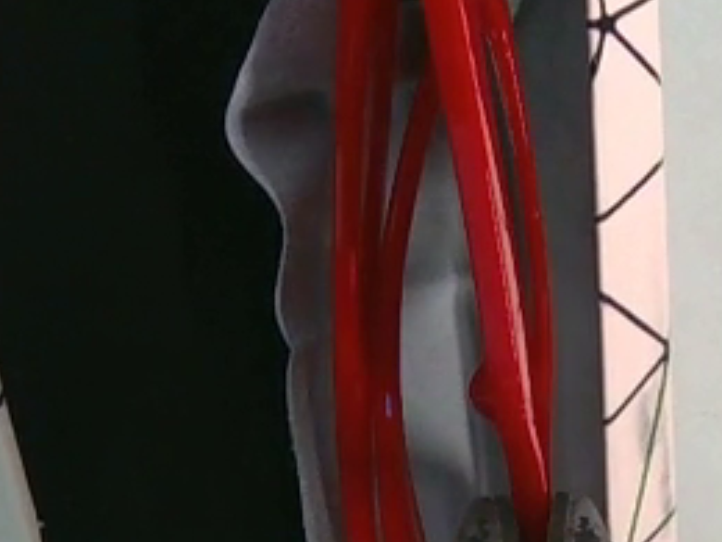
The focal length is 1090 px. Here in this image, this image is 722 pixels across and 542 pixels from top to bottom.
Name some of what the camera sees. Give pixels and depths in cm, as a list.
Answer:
- case (120, 290): 15.7 cm
- pale cloth (281, 148): 15.2 cm

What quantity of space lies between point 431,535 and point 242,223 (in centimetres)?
5.3

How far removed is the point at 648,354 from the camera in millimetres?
162

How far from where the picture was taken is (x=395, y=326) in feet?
0.494

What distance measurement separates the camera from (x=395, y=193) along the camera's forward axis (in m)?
0.149

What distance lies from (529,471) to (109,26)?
0.259 feet

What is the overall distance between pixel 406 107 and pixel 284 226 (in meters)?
0.027

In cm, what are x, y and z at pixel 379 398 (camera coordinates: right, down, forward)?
(0.3, 1.8, 15.1)

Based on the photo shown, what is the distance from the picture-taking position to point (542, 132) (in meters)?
0.159

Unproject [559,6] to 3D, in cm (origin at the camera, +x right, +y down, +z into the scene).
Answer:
(2.7, -3.6, 15.1)

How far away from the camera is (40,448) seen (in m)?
0.149

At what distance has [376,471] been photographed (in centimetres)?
15.2

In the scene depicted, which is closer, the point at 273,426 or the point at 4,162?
the point at 4,162

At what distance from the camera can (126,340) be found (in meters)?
0.158

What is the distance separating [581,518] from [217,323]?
0.203 feet

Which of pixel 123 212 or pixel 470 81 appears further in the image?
pixel 123 212

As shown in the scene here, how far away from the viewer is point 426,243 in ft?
0.524

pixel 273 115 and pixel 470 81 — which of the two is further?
pixel 273 115
